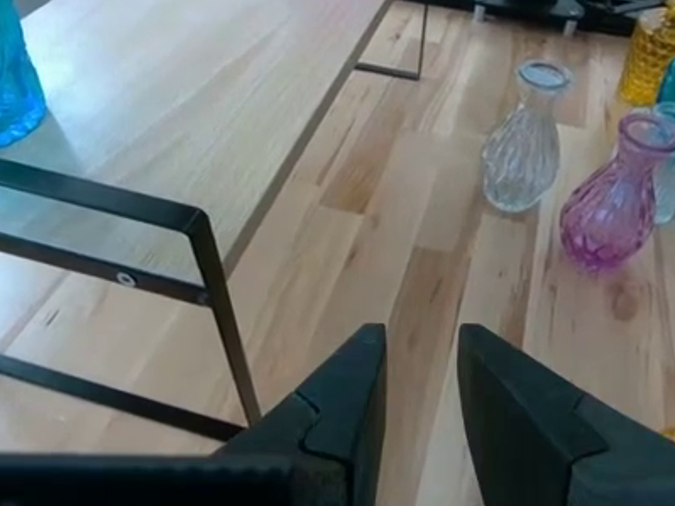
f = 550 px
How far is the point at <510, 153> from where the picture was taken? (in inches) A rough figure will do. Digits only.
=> 16
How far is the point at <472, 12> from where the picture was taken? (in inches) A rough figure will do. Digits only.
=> 26
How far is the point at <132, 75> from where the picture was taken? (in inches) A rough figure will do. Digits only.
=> 12
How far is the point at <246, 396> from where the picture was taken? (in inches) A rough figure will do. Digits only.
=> 10
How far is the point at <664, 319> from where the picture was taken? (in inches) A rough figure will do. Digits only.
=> 14
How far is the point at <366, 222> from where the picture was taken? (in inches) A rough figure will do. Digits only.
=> 17
